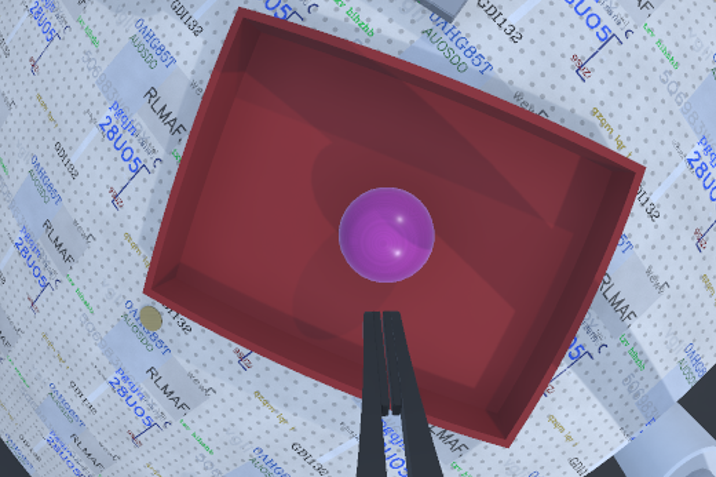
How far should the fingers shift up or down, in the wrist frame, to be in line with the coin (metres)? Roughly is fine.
down: 0.15
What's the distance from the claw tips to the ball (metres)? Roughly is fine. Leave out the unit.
0.11
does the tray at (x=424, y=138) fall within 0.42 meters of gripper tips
Yes
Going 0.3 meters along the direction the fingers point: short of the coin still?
No
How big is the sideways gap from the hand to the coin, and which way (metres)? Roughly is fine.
left: 0.16
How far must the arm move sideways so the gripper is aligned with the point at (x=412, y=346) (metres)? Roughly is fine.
right: 0.04
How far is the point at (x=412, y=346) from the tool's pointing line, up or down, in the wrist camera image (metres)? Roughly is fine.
down: 0.14
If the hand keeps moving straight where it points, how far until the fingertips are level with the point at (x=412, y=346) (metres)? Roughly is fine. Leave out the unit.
0.12
